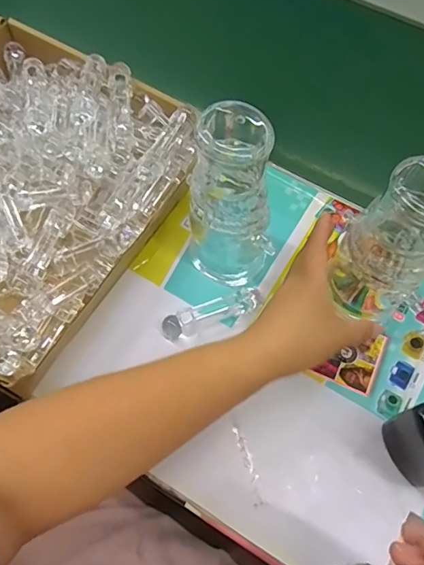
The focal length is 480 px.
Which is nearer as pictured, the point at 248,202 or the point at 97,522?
the point at 248,202

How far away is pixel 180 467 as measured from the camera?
398 mm

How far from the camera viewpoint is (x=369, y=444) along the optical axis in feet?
1.331

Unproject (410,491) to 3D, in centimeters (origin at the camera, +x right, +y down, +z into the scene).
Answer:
(16.3, 17.3, 38.8)

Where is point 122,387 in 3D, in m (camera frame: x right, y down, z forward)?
(-0.060, 0.071, 0.325)

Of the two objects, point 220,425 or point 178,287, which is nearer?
point 220,425

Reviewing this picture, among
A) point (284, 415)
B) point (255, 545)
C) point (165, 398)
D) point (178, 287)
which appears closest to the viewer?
point (165, 398)

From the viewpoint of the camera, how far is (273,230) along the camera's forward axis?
19.46 inches

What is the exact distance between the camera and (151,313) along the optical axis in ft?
1.511

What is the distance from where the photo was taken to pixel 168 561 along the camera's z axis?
0.420m

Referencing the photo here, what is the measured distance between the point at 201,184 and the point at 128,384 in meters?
0.158

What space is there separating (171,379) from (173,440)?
0.047 meters

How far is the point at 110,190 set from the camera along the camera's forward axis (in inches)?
17.57

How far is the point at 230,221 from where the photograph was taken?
375 mm

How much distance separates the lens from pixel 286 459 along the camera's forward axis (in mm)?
402

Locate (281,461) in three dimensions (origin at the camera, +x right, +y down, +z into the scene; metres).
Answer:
(0.059, 0.152, 0.402)

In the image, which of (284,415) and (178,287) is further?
(178,287)

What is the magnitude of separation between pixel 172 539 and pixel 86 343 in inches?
8.11

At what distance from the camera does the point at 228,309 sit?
1.447 ft

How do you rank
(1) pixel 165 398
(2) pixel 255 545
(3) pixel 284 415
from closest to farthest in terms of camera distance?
(1) pixel 165 398, (2) pixel 255 545, (3) pixel 284 415

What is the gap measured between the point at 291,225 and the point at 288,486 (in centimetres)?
25.1

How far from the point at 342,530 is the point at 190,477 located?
128 millimetres

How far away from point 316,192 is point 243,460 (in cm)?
28.1
